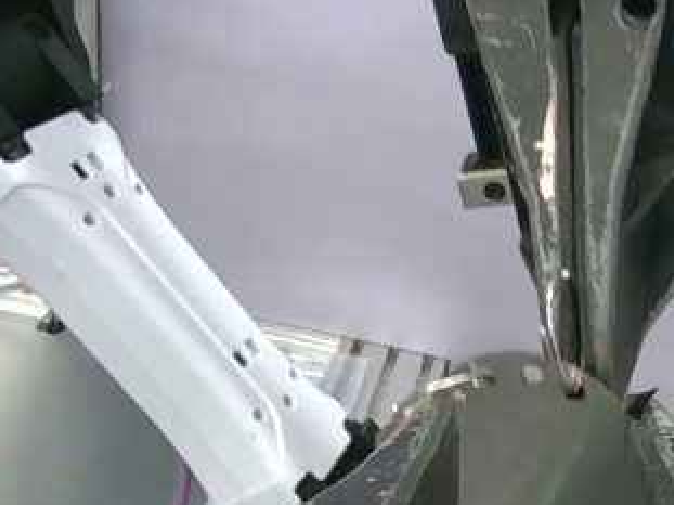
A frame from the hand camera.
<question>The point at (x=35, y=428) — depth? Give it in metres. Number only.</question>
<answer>0.673</answer>
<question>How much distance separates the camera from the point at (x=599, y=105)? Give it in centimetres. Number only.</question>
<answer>18.4</answer>
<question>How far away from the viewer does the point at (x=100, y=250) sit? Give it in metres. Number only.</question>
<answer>0.420</answer>
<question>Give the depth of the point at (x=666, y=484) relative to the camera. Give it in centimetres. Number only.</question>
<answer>9.7</answer>
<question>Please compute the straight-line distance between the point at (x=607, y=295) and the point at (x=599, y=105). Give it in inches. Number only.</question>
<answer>1.6</answer>
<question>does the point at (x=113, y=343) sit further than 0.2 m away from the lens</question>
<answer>yes</answer>
